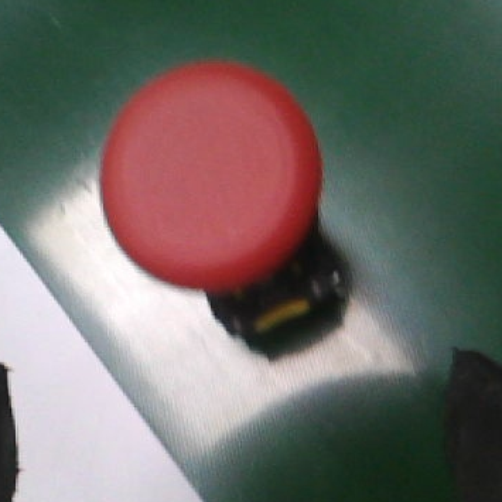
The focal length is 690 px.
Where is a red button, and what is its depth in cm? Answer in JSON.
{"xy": [212, 159], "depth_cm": 11.1}
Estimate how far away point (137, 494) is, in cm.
24.7
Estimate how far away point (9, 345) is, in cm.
27.0
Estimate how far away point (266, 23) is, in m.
0.205
